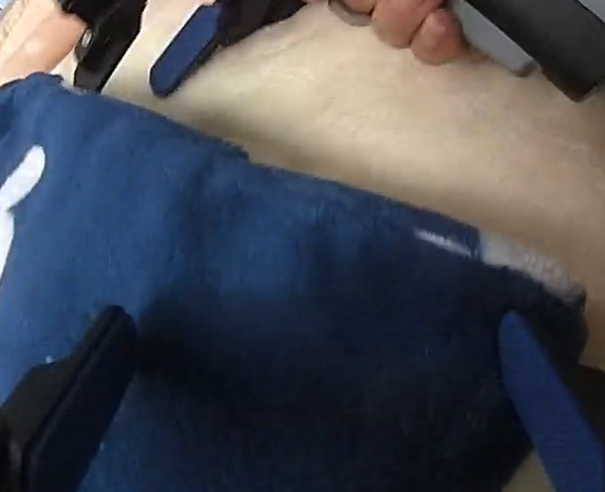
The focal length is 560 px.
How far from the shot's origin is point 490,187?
185 mm

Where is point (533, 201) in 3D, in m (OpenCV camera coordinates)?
(0.079, -0.013, 0.177)

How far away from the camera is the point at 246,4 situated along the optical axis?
23.4 centimetres

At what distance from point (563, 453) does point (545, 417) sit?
0.011m

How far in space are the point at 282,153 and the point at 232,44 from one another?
0.244 ft

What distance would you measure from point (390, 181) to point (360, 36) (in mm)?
77

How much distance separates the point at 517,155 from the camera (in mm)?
185

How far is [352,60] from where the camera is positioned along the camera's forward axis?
230 millimetres

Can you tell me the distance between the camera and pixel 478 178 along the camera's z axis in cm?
18.8

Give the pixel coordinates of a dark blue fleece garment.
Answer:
(170,313)

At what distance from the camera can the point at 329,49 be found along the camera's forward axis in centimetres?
23.9

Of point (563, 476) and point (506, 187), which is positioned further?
point (506, 187)

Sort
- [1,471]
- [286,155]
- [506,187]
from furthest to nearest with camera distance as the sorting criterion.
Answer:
1. [286,155]
2. [506,187]
3. [1,471]

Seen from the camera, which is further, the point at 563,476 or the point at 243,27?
the point at 243,27

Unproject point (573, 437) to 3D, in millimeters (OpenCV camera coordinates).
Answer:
(45, 34, 81)

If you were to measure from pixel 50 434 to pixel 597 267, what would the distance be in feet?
0.524

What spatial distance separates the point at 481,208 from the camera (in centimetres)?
18.4

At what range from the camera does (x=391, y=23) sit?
0.155m
